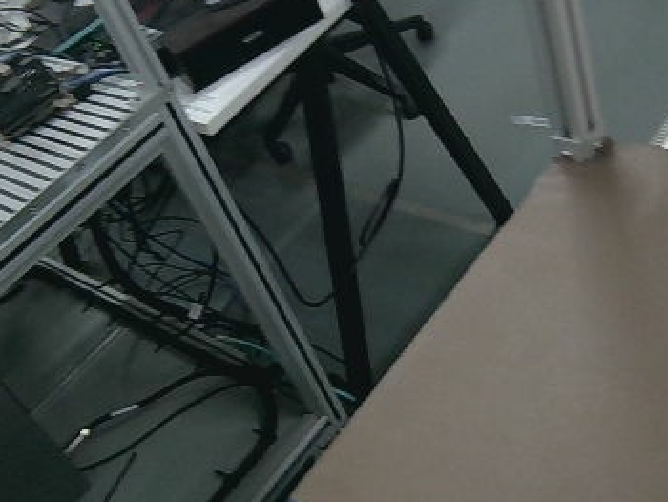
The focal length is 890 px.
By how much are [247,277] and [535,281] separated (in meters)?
0.739

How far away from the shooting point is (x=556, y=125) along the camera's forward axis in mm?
692

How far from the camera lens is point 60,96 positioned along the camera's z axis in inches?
46.44

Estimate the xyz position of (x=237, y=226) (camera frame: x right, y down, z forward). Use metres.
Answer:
(-0.140, -0.036, 1.288)

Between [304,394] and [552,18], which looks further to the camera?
[304,394]

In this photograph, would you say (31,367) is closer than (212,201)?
No

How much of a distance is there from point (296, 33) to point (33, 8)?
68.3 cm

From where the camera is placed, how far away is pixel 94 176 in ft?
3.593

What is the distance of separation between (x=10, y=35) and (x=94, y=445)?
76.4 centimetres

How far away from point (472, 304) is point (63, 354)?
56.47 inches

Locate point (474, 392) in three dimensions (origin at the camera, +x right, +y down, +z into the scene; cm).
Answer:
(9.4, 9.5, 59.7)

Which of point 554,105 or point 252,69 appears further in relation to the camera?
point 252,69

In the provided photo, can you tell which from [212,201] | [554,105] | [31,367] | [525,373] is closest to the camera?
[525,373]

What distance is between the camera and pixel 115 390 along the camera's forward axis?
5.803ft

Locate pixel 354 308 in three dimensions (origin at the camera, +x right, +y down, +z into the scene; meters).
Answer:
(0.036, 0.103, 1.590)

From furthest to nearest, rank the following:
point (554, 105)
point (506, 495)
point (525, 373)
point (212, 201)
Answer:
point (212, 201) > point (554, 105) > point (525, 373) > point (506, 495)

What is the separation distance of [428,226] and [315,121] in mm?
612

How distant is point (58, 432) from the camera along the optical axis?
5.698ft

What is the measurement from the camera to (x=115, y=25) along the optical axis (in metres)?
1.088

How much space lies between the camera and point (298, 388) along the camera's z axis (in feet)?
4.947

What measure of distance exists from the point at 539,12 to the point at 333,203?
2.939ft

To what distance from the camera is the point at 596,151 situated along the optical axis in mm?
713

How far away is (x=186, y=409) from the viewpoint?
1671mm
